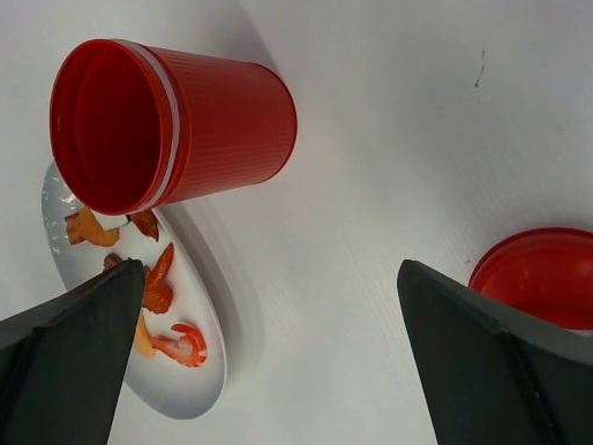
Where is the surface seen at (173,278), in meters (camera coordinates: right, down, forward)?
(-0.127, 0.057, 0.461)

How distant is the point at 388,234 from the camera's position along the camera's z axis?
0.349 m

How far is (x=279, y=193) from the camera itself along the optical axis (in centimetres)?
38.9

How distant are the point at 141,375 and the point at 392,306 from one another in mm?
302

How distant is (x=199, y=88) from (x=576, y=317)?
0.262 m

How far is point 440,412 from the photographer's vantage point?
11.9cm

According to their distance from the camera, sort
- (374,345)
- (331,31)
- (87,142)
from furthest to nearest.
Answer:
(374,345) → (331,31) → (87,142)

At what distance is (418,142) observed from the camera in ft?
1.065

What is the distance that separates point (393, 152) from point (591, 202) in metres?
0.127

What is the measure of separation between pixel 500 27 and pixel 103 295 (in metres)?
0.285

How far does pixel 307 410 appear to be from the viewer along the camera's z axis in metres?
0.421

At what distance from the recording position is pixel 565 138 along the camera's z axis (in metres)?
0.282

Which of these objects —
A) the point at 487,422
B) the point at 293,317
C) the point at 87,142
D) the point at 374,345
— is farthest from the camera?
the point at 293,317

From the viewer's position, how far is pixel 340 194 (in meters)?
0.362

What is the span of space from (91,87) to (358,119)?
0.625 ft

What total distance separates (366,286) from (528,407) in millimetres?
291

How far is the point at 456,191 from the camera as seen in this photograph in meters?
0.319

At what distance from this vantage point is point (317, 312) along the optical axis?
0.395m

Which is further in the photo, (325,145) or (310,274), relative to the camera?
(310,274)

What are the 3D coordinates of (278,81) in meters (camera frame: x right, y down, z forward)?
(-0.015, -0.113, 0.359)

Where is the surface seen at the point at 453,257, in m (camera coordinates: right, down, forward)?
(0.112, 0.025, 0.329)

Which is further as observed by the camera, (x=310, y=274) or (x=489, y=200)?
(x=310, y=274)

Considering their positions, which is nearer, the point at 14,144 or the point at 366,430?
the point at 366,430
